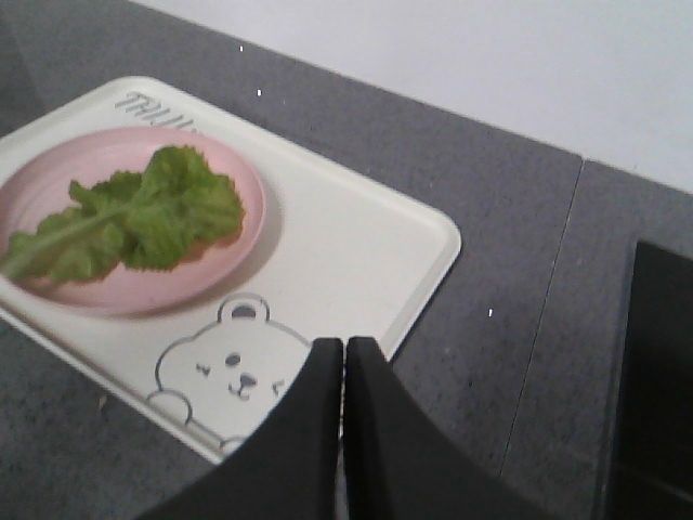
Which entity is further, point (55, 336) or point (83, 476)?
point (55, 336)

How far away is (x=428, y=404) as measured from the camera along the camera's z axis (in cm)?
34.8

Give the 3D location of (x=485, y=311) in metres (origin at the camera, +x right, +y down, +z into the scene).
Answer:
(0.105, 0.053, 0.405)

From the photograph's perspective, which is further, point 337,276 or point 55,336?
point 337,276

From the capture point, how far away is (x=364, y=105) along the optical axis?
0.576 m

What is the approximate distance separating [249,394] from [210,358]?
3.7 cm

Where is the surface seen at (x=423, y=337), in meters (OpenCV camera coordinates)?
(0.055, 0.069, 0.383)

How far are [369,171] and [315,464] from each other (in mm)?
442

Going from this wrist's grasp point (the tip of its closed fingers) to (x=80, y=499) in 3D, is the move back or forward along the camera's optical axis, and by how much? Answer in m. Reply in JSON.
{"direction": "forward", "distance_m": 0.170}

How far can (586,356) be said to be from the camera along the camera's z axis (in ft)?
1.273

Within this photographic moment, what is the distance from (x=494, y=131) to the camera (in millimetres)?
569

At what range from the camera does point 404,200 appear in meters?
0.462

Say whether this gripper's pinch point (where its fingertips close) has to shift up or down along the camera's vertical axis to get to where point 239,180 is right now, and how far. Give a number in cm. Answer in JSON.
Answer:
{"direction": "up", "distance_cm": 8.0}

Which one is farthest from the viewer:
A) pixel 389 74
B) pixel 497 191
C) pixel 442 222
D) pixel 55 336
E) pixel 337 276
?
pixel 389 74

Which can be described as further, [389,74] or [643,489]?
[389,74]

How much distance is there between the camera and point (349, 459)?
103mm

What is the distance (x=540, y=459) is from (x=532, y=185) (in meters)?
0.267

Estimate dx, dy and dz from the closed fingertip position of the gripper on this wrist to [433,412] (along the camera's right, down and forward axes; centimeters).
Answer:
(5.6, 8.0, 22.5)

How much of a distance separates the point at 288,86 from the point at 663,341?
427 millimetres

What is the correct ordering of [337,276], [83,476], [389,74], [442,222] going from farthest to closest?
[389,74] → [442,222] → [337,276] → [83,476]

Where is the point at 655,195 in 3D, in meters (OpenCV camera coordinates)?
(0.299, -0.044, 0.525)

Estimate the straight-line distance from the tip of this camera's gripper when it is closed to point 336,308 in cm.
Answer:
26.8

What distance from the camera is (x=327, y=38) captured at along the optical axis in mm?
591

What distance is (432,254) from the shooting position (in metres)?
0.435

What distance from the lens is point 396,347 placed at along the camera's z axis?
366mm

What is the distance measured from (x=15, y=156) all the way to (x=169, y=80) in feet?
0.572

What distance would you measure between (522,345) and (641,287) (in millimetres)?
121
